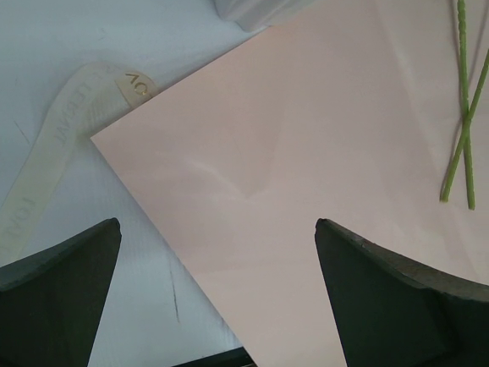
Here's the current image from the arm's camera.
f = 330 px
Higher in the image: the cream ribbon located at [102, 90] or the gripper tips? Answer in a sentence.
The cream ribbon located at [102, 90] is higher in the image.
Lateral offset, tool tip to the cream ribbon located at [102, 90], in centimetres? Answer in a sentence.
Lining my fingers up with the cream ribbon takes a sideways move of 8.4 centimetres to the left.
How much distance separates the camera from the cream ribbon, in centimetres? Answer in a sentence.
Measured from the camera, the cream ribbon is 24.0 centimetres away.
